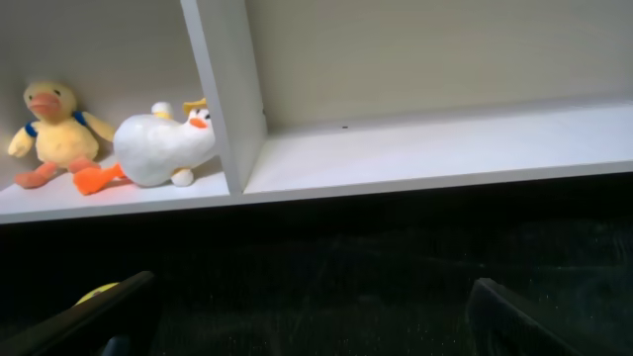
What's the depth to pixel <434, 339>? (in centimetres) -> 25.4 centimetres
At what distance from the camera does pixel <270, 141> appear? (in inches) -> 16.7 inches
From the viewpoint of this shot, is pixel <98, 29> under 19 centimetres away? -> no
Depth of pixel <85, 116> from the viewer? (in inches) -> 16.6 inches
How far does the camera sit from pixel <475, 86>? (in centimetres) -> 43.8 centimetres
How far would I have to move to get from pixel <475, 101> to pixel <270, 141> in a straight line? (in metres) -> 0.287 metres
